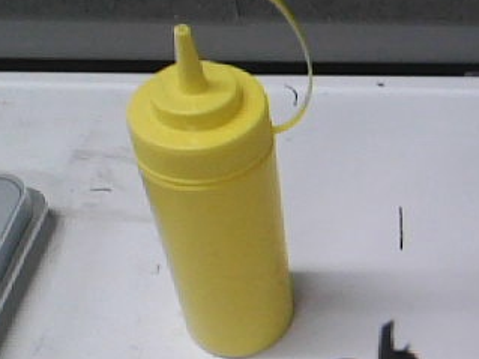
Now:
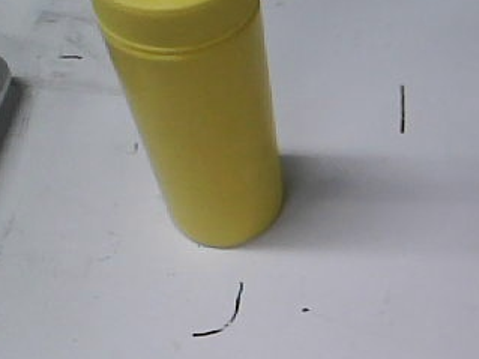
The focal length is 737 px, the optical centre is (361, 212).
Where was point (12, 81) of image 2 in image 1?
[48, 212]
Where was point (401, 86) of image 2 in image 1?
[399, 208]
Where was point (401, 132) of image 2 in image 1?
[400, 249]
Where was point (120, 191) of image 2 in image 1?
[143, 309]
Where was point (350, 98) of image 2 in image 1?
[353, 220]
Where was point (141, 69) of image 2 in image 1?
[172, 198]
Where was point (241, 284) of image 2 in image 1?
out of view
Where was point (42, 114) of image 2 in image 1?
[74, 241]
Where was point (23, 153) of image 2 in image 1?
[55, 277]
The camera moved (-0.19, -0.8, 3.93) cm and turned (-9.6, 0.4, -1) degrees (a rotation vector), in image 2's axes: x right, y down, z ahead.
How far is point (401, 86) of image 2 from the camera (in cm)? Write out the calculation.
Match in image 1: (399, 208)
Lens distortion: small
Without the rotation = (399, 208) rotated by (9.6, -0.4, 1) degrees = (396, 84)
Shift in x = 396 - 401 = -5 px, too small to triangulate
Depth by eye ≈ 46.1 cm
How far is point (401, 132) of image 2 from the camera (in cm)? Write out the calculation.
Match in image 1: (400, 249)
Lens distortion: small
Without the rotation = (400, 249) rotated by (9.6, -0.4, 1) degrees = (395, 126)
Shift in x = 395 - 401 = -6 px, too small to triangulate
Depth by eye ≈ 44.0 cm
